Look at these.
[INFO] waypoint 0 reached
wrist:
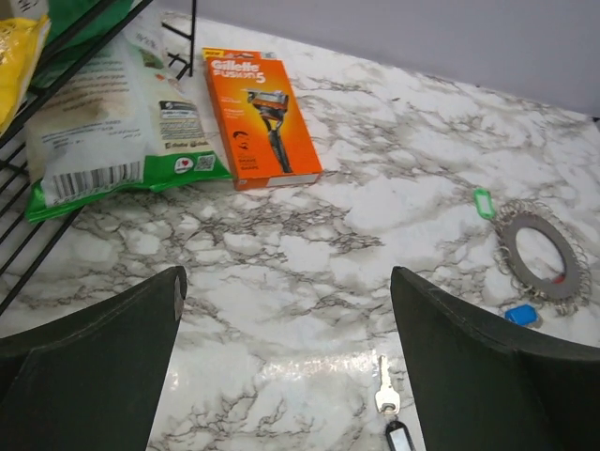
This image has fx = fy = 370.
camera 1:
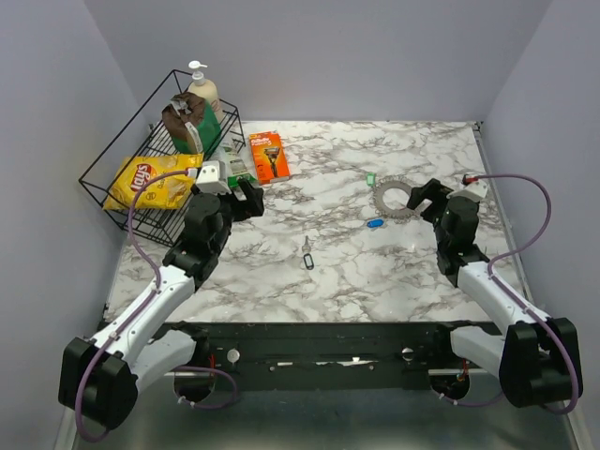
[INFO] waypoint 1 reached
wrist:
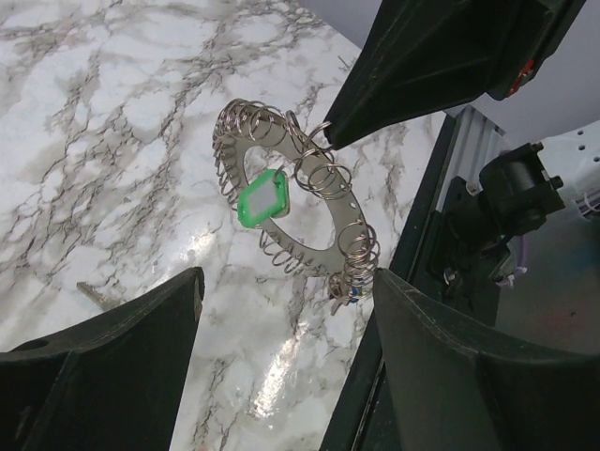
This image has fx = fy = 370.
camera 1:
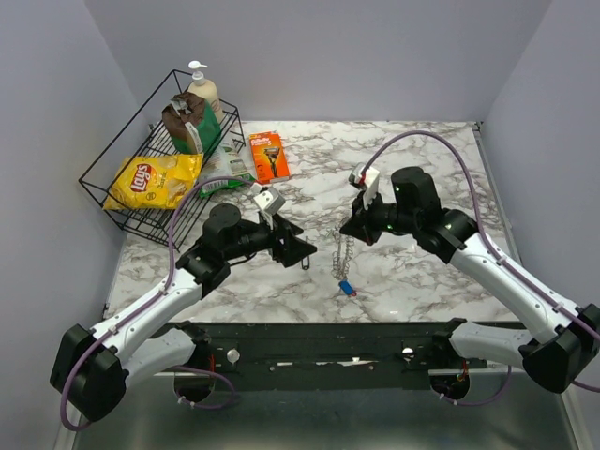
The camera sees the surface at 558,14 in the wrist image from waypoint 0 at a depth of 22 inches.
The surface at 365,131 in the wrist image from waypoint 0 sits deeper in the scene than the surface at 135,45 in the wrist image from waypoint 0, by 8 inches.
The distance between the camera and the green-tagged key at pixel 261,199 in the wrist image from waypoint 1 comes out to 7 inches.
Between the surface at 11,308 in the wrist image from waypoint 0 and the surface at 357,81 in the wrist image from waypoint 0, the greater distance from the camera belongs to the surface at 357,81 in the wrist image from waypoint 0.
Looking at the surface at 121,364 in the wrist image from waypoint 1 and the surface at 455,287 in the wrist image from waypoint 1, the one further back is the surface at 455,287 in the wrist image from waypoint 1.
